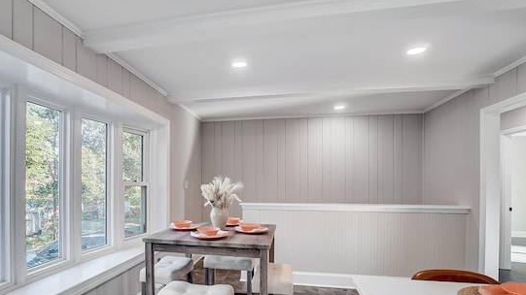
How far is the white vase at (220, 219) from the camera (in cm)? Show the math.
Edges: (219, 207), (219, 228)
Physical size: about 17.0 cm
Size in the image = 228 - 207 = 21 px
Focal length: about 280 px
Distance from the camera = focal length * physical size / size in the image = 280 * 17.0 / 21 = 226.7 cm
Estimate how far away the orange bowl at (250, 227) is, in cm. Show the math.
Edges: (238, 226), (259, 227)
Physical size: about 17.1 cm
Size in the image = sqrt((259 - 238)^2 + (227 - 226)^2) = 21 px
Distance from the camera = focal length * physical size / size in the image = 280 * 17.1 / 21 = 228.0 cm
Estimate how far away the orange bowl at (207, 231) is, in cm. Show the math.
Edges: (196, 231), (218, 232)
Physical size: about 15.9 cm
Size in the image = sqrt((218 - 196)^2 + (232 - 231)^2) = 22 px
Distance from the camera = focal length * physical size / size in the image = 280 * 15.9 / 22 = 202.4 cm
